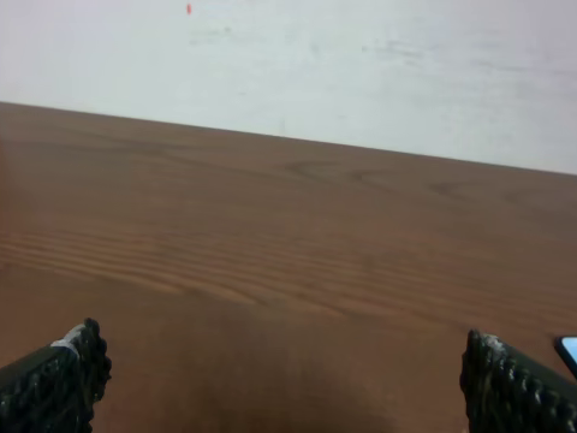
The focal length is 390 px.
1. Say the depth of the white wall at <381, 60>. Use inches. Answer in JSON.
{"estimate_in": 21.2}
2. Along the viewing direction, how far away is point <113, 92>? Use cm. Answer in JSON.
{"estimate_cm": 60.3}
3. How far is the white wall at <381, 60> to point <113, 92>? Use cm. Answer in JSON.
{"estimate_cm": 40.6}
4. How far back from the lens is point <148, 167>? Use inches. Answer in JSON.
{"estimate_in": 19.6}
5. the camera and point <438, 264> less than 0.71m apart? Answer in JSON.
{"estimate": true}
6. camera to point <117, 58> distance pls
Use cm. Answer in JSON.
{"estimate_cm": 57.5}
